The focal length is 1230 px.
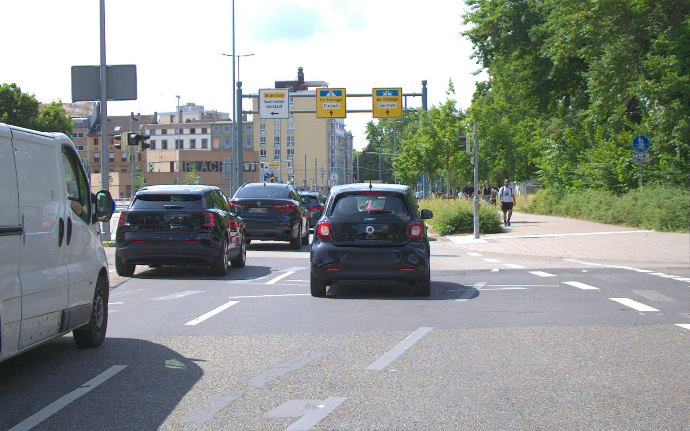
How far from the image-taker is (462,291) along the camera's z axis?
57.0ft

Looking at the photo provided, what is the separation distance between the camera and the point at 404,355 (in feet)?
35.9

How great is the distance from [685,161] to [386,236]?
83.1ft

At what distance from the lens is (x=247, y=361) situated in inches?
415

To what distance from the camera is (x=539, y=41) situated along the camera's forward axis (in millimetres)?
58314

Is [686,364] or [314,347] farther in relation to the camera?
[314,347]

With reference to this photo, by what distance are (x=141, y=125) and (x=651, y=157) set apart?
17637 mm

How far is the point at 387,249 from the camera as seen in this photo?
15951 mm

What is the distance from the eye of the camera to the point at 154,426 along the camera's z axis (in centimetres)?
773

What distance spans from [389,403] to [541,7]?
50982mm

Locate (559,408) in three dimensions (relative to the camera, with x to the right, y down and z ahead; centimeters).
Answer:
(150, 136, 854)

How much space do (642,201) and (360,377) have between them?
32944 millimetres

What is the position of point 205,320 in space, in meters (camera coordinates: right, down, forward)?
(-1.52, 1.20, 13.60)

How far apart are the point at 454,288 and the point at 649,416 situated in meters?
9.97

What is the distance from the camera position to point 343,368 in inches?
396

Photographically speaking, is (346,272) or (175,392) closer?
(175,392)

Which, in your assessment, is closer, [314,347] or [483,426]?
[483,426]

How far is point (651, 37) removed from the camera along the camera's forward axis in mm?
44589

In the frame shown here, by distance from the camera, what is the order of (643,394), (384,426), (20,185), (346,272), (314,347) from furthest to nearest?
(346,272)
(314,347)
(643,394)
(20,185)
(384,426)

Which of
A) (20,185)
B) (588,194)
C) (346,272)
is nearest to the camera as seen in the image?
(20,185)

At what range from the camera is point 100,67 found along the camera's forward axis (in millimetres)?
33092

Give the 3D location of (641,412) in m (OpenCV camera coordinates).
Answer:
(2.02, 1.35, 8.33)

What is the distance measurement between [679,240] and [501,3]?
30875 mm
